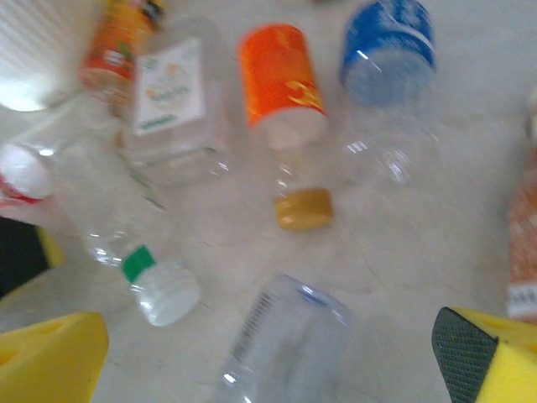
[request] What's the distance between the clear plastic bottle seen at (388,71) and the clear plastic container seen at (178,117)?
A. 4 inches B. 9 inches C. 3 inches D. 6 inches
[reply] D.
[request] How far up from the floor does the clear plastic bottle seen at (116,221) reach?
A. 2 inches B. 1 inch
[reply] A.
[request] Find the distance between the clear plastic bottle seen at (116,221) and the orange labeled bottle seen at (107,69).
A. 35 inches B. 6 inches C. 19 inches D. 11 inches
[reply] B.
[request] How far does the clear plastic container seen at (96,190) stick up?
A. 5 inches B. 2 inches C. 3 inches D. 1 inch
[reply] B.
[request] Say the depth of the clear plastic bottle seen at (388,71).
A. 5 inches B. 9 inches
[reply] B.
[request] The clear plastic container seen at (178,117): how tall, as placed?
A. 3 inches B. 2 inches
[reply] B.
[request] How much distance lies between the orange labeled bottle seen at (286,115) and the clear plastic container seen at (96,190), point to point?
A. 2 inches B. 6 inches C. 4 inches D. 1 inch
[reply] B.
